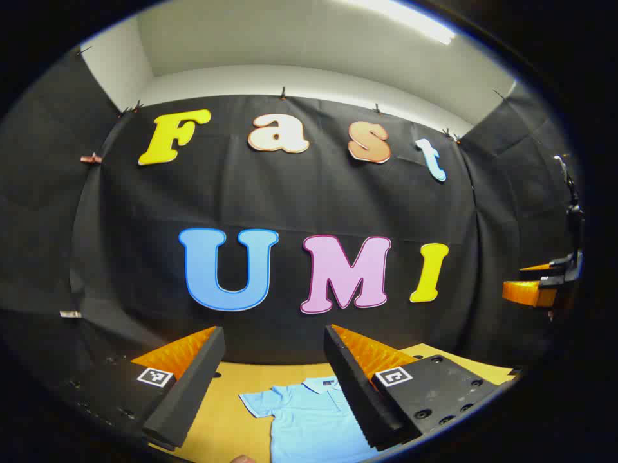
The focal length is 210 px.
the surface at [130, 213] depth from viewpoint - 54.6 cm.
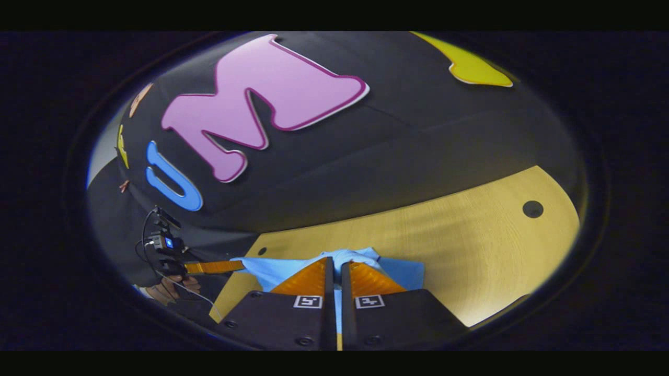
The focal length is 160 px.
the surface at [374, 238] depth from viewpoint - 37.9 cm.
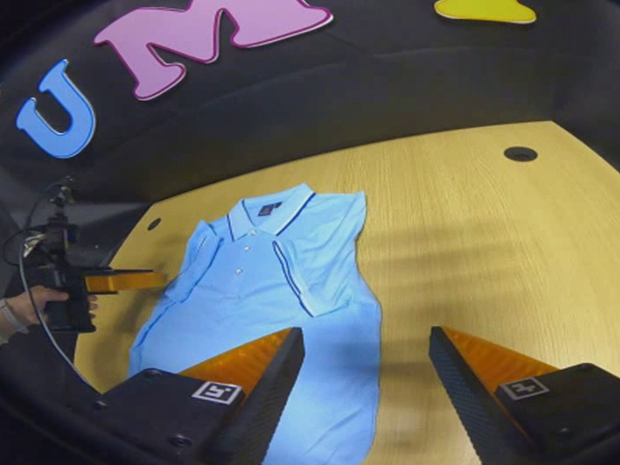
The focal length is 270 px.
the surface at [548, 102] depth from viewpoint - 30.6 cm.
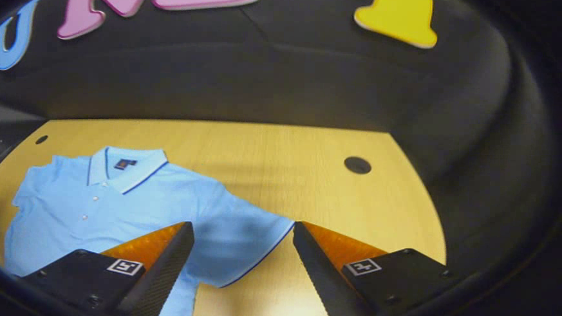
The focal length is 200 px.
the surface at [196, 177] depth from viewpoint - 30.5 cm.
